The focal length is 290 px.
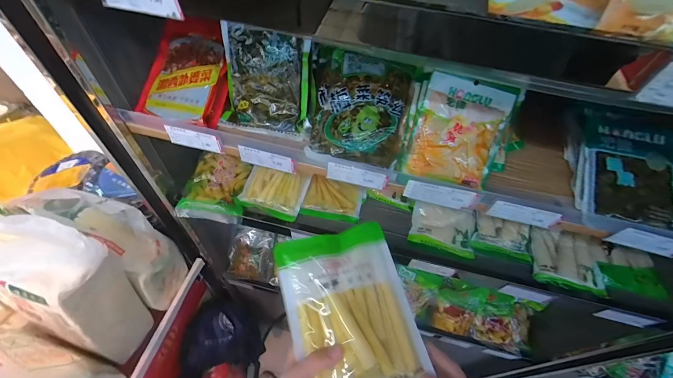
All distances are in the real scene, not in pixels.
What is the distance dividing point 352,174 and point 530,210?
0.26 meters

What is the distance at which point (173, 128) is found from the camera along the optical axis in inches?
18.90

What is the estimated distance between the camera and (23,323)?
73.4 centimetres

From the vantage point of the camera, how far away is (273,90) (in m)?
0.50

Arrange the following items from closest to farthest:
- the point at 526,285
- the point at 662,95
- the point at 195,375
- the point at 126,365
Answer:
the point at 662,95
the point at 526,285
the point at 126,365
the point at 195,375

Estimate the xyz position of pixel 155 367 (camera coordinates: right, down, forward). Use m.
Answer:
(-0.499, 0.492, 0.808)

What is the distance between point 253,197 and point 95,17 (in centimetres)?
40.0

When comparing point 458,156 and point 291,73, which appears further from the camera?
point 291,73

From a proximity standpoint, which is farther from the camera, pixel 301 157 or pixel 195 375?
pixel 195 375

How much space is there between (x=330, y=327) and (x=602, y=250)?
646 millimetres

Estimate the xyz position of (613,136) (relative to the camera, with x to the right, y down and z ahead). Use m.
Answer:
(0.428, -0.081, 0.453)

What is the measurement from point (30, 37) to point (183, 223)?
1.521ft

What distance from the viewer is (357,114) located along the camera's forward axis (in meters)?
0.46

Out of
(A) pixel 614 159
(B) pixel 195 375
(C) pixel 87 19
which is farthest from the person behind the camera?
(B) pixel 195 375

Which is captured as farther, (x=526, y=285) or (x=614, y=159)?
(x=526, y=285)

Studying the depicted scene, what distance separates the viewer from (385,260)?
0.38m

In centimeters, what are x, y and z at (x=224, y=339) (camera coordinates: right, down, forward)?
(-38.9, 52.2, 101.5)

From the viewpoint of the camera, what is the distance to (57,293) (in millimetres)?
507

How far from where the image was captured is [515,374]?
1.16m

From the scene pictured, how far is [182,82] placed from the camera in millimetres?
514

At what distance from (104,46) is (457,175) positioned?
0.56 meters

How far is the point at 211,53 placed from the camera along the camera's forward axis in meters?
0.51

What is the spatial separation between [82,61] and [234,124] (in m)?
0.22
